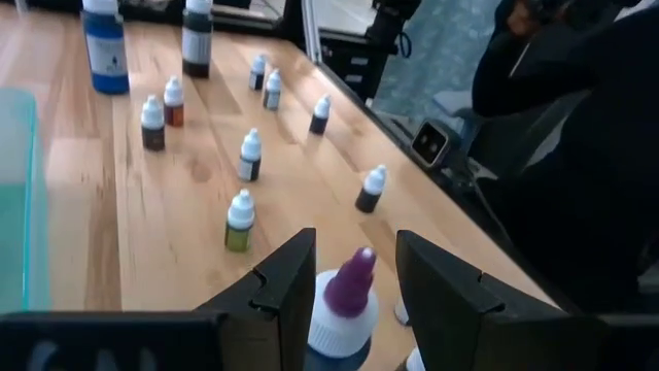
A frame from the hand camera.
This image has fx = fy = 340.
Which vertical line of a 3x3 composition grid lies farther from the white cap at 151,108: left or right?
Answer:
Right.
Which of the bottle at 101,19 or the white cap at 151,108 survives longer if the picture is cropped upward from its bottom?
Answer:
The bottle.
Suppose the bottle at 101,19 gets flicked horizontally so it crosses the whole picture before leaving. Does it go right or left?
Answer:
Right.
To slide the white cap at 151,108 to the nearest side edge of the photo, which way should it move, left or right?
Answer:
Left.
